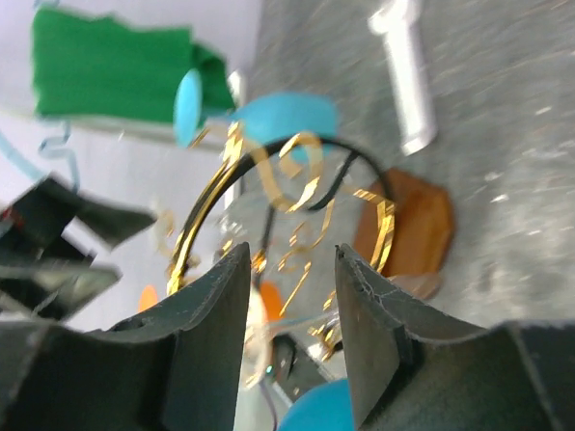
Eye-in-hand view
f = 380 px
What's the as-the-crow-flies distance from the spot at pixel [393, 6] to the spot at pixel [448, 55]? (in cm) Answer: 9.2
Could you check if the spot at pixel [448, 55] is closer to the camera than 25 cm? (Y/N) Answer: N
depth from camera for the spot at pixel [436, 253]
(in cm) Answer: 42.3
